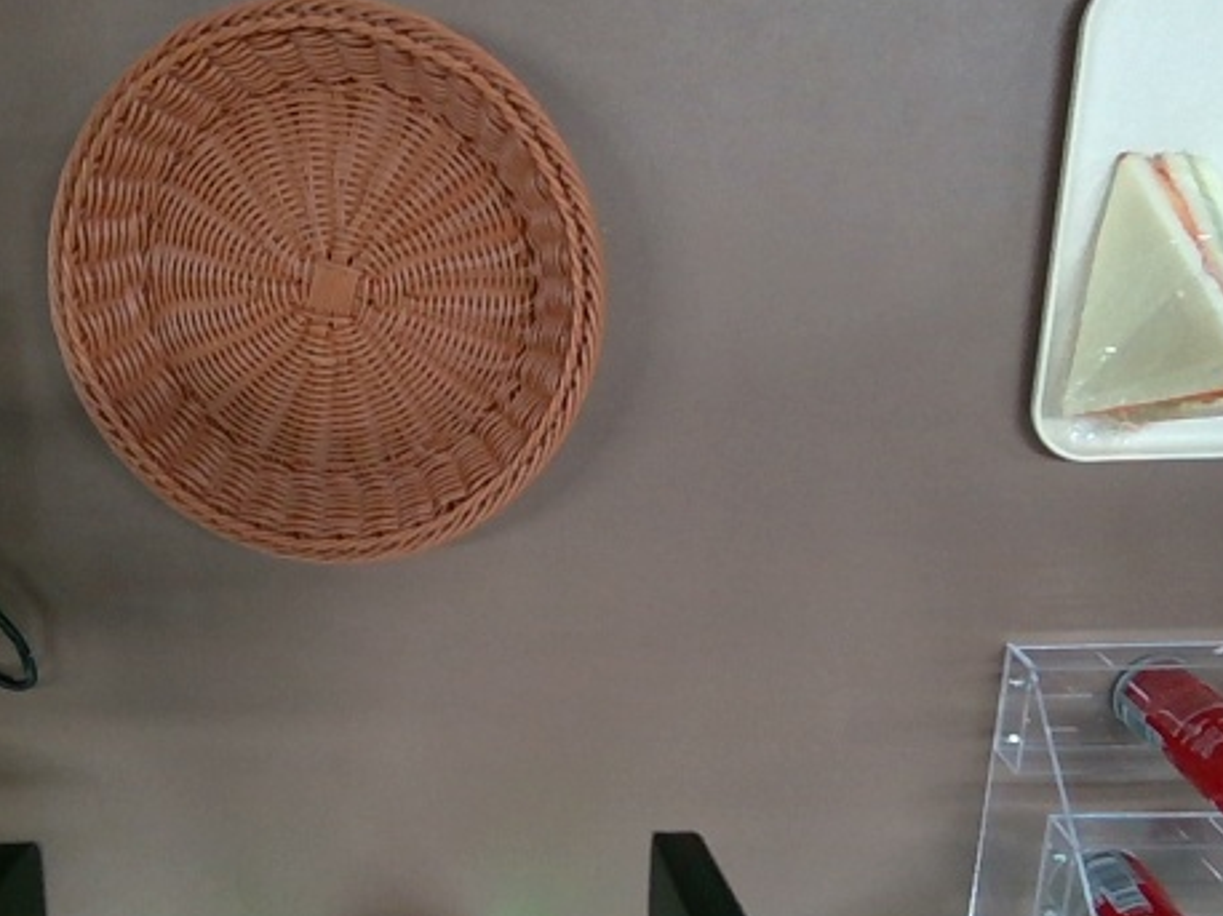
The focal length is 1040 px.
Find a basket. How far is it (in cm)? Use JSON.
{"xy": [329, 279], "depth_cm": 58.6}
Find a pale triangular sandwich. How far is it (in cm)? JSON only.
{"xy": [1176, 340], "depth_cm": 51.5}
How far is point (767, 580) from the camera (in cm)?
64.1
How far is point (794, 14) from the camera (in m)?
0.540
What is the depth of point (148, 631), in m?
0.670
